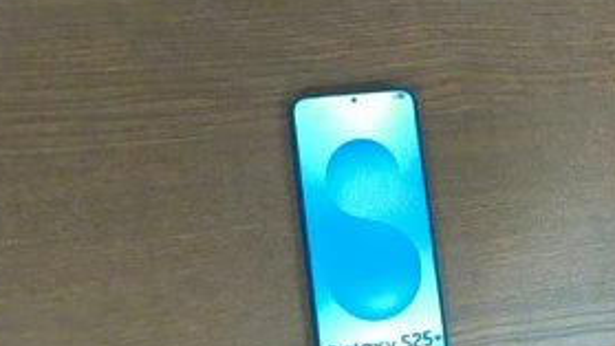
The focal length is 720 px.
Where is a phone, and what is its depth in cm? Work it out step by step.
Position in the image: (367, 212)
Endpoints: (306, 238), (430, 224)
Apparent size = sqrt((430 - 306)^2 + (238 - 224)^2) = 125 px
Physical size: about 7.3 cm
Distance = focal length * physical size / apparent size = 720 * 7.3 / 125 = 42.0 cm
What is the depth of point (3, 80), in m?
0.385
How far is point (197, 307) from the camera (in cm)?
39.0
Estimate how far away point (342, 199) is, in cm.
40.8
